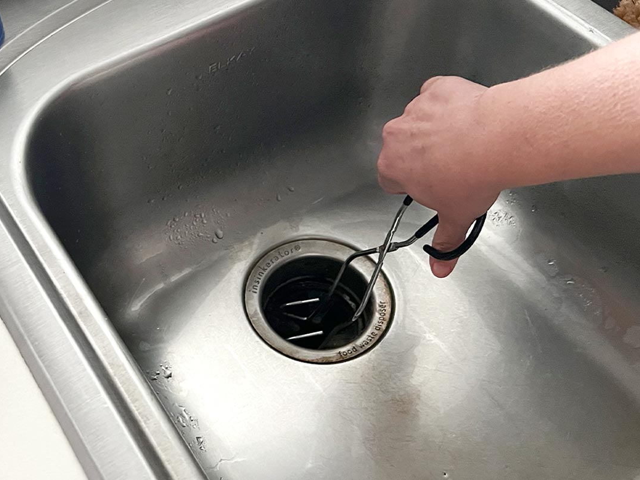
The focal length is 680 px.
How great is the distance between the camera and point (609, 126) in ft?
1.18

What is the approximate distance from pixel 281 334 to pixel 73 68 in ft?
0.99

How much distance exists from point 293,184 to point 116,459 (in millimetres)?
416

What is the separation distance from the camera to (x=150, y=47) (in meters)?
0.55

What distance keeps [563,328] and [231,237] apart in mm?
336

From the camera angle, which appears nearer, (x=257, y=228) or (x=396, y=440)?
(x=396, y=440)

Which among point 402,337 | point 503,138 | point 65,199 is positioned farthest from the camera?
point 402,337

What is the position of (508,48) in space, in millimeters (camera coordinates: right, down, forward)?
(178, -181, 644)

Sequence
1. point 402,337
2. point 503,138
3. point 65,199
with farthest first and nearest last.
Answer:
point 402,337
point 65,199
point 503,138

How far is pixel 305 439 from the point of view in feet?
1.88

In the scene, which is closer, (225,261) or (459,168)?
(459,168)

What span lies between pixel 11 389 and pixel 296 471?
0.27 meters

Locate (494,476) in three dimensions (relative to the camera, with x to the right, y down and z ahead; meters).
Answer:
(0.15, 0.20, 0.57)

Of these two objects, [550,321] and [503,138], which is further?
[550,321]

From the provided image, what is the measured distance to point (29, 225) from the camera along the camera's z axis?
1.43ft

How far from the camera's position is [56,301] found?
15.8 inches

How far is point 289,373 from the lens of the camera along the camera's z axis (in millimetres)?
612

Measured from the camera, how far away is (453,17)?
659mm

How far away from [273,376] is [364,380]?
8cm

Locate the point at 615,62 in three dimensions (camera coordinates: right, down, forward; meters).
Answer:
(0.16, -0.09, 0.36)

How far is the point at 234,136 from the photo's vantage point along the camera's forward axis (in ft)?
2.16

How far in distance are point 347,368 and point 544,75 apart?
0.33 meters

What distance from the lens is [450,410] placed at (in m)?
0.60
